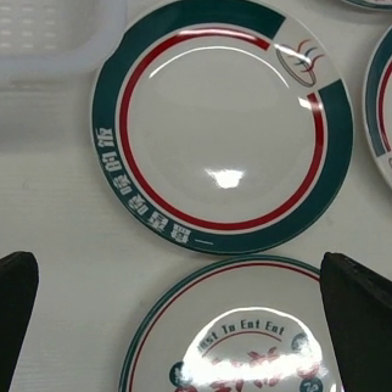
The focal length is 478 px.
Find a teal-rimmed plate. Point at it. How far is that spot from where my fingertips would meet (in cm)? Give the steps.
Where the fingertips would meet: at (176, 263), depth ≈ 14.9 cm
Teal-rimmed plate: at (223, 119), depth ≈ 36.0 cm
Forward = object depth - fingertip depth = 36.0 - 14.9 = 21.1 cm
Right of the fingertips ≈ 2.7 cm
Down from the fingertips ≈ -8.5 cm
Total distance = √(forward² + right² + down²) = √(21.1² + 2.7² + (-8.5)²) = 22.9 cm
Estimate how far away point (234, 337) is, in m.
0.35
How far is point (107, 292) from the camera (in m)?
0.34
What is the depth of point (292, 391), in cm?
35.0
